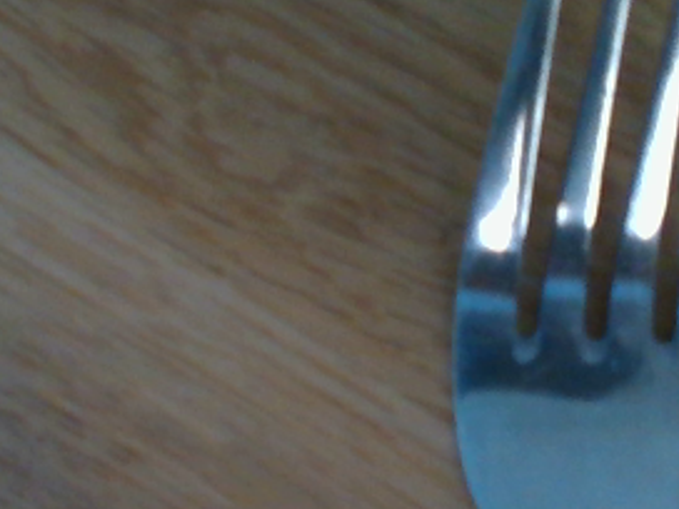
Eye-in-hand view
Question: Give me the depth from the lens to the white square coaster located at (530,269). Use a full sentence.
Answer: I don't see any white square coaster in this image.

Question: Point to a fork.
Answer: (607,412)

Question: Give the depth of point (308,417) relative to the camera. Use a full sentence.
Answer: Along the camera's viewing axis, point (308,417) is 150 mm out.

